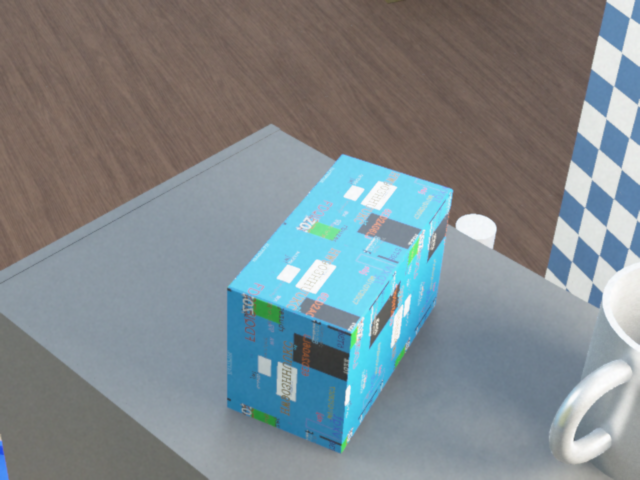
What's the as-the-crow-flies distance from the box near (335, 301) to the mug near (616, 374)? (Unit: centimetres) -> Estimated: 12.2 centimetres.
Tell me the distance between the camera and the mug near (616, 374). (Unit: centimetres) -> Close to 49.4 centimetres.
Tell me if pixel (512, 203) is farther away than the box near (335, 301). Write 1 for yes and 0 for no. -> 1
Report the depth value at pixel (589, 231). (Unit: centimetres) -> That's 127.6 centimetres.
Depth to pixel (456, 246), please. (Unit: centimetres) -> It's roughly 66.3 centimetres from the lens.
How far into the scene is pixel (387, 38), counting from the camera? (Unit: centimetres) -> Around 282.4 centimetres.
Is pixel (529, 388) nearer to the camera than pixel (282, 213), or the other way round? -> That would be pixel (529, 388).
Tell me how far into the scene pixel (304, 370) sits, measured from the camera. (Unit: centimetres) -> It's about 51.9 centimetres away.
